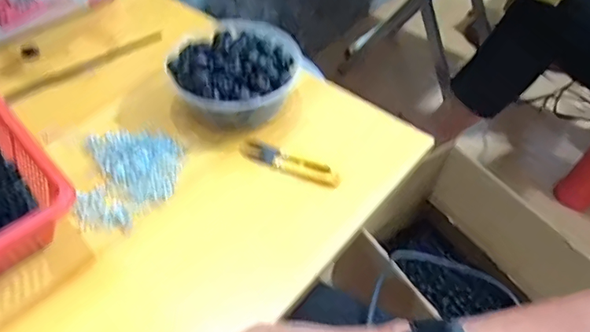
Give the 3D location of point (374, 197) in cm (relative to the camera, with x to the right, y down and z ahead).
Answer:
(9.3, 3.6, 57.9)

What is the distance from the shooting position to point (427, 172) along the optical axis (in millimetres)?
936

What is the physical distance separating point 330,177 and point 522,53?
1.022m

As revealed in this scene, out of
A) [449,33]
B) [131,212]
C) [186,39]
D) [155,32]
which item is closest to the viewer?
[131,212]

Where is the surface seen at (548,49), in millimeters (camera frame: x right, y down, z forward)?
(614, -283, 1198)

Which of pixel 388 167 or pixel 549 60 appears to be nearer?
pixel 388 167

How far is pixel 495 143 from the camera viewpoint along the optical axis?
1.214 meters

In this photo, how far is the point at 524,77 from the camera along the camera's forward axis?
1369 millimetres

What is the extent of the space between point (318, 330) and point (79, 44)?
1.659ft

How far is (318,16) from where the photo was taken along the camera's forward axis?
127.1 centimetres

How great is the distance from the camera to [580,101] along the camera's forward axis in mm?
1285

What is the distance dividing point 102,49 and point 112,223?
266 mm

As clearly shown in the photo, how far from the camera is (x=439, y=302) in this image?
92.8cm

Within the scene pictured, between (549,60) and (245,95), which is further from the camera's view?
(549,60)

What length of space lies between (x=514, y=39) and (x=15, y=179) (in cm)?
119.5

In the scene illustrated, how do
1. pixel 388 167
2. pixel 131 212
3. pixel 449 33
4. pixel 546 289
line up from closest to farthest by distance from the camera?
pixel 131 212 < pixel 388 167 < pixel 546 289 < pixel 449 33

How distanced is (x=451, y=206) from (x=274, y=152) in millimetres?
518

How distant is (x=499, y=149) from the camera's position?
121.9 centimetres

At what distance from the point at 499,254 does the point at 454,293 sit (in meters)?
0.110

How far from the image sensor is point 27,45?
60.7 centimetres

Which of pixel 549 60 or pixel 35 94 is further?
pixel 549 60

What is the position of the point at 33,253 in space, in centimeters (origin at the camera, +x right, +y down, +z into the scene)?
(-22.6, 7.6, 42.7)

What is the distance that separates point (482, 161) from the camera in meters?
1.246
